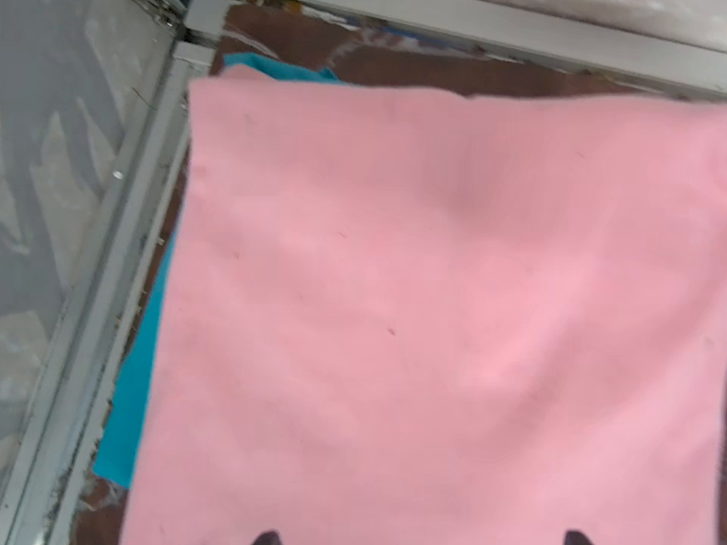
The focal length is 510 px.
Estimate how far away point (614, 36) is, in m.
0.265
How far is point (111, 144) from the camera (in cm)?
32.2
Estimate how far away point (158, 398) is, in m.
0.212
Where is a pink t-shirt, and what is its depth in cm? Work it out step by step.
Pixel: (456, 284)
Edge pixels: (163, 311), (725, 394)
Size in the image = sqrt((725 - 163)^2 + (394 - 311)^2) = 568 px
Physical size: about 22.8 cm
Distance = focal length * physical size / size in the image = 510 * 22.8 / 568 = 20.5 cm
